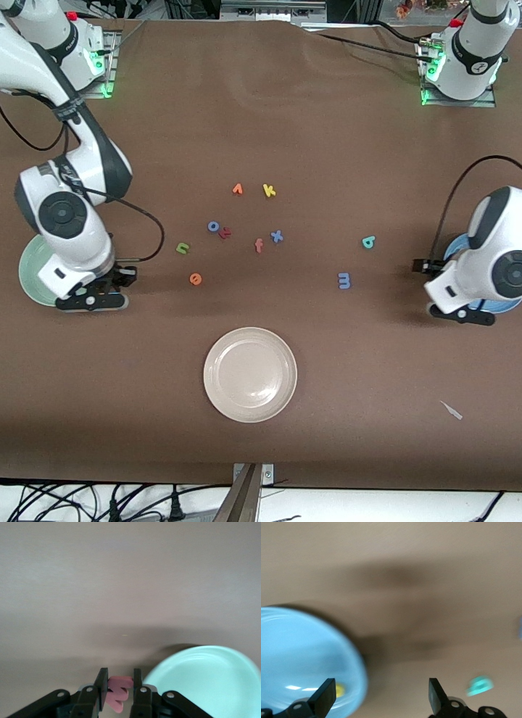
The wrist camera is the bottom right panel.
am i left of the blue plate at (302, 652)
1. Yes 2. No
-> 2
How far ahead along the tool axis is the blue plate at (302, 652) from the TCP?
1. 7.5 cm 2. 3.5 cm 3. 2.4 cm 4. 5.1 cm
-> 4
